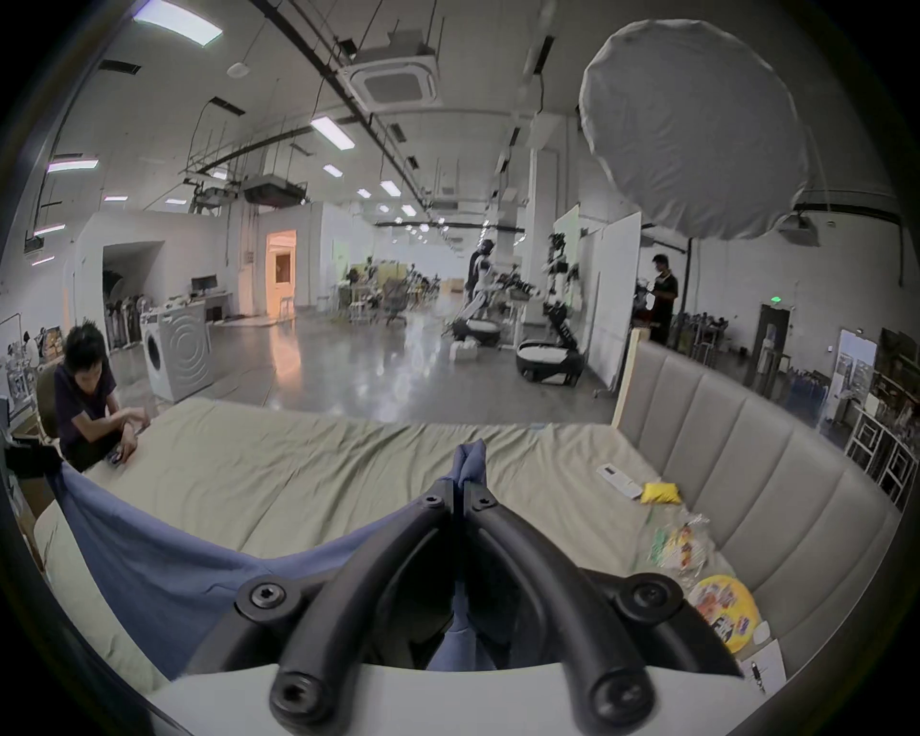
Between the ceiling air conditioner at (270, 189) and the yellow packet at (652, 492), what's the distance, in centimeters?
773.3 centimetres

